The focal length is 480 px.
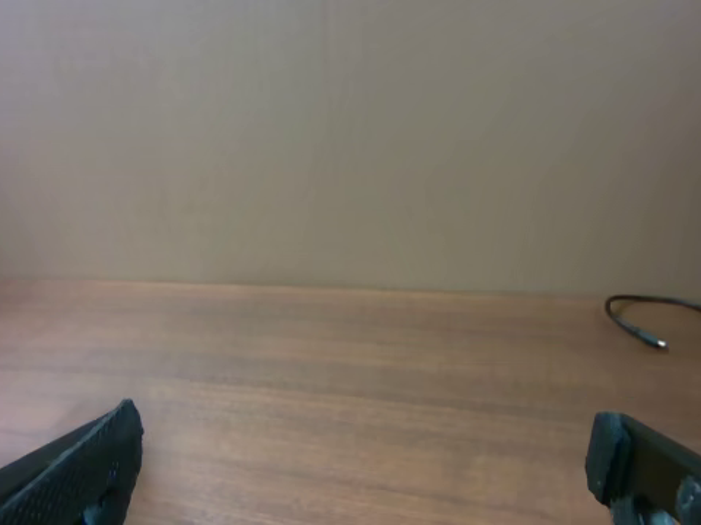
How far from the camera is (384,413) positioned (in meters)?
0.428

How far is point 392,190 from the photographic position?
0.610 m

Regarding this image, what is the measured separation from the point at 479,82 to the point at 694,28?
0.214m

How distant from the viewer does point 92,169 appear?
73.3 centimetres

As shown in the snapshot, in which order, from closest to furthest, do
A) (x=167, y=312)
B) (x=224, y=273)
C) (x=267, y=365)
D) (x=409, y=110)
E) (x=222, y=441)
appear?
(x=222, y=441), (x=267, y=365), (x=409, y=110), (x=167, y=312), (x=224, y=273)

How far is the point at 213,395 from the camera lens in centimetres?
47.9

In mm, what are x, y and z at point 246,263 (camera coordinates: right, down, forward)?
(-155, 1, 718)

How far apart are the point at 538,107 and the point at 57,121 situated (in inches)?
26.61

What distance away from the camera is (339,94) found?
1.912 ft

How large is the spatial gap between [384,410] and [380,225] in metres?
0.273

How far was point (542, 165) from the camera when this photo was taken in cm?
54.5

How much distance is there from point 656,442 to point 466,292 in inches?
22.23

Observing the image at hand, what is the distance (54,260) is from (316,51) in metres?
0.587

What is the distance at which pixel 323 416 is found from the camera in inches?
17.05

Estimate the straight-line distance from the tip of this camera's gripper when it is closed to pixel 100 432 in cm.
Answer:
4.9

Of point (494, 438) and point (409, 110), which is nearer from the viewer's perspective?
point (494, 438)

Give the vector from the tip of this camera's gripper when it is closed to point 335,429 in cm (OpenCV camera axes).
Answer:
(-1.7, 11.1, 32.0)

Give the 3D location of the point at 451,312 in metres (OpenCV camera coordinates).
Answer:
(0.127, 0.062, 0.584)

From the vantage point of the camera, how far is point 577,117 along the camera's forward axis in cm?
51.5

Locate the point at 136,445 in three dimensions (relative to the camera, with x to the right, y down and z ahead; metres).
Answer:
(-0.043, 0.037, 0.097)

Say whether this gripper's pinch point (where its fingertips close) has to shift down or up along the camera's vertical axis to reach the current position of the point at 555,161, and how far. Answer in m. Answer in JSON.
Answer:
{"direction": "up", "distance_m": 0.153}

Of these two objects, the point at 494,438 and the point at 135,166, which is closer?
the point at 494,438

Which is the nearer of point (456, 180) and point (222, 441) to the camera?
point (222, 441)

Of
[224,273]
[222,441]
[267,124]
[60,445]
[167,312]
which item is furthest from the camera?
[224,273]

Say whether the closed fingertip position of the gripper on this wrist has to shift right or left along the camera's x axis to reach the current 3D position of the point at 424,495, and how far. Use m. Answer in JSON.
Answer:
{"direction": "right", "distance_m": 0.050}

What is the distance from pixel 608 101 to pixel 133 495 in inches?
23.07

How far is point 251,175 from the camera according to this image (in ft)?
2.163
